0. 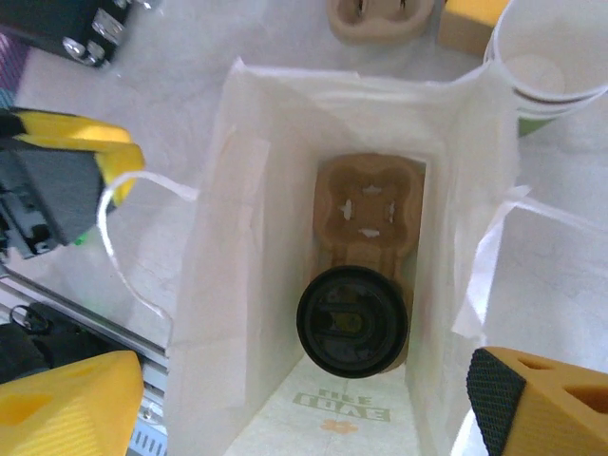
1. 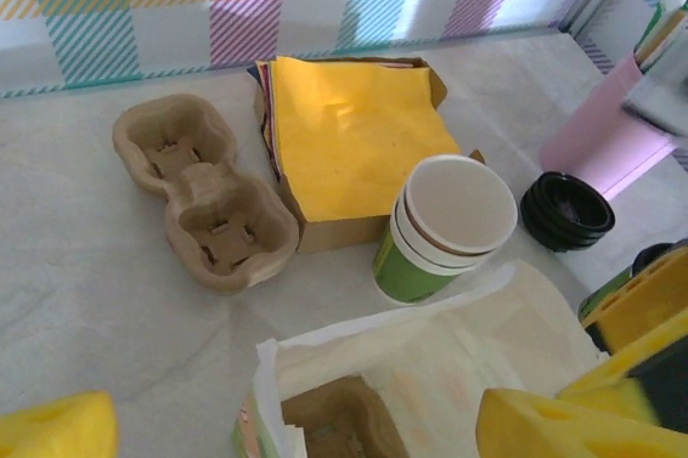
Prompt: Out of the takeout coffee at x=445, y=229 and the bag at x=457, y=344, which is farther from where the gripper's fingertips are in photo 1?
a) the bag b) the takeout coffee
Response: b

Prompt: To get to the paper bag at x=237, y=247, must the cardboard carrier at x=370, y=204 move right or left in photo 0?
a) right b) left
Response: b

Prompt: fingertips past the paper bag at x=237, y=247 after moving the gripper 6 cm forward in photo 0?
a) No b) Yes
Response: a

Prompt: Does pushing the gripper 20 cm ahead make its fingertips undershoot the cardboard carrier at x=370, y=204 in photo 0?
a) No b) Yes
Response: b

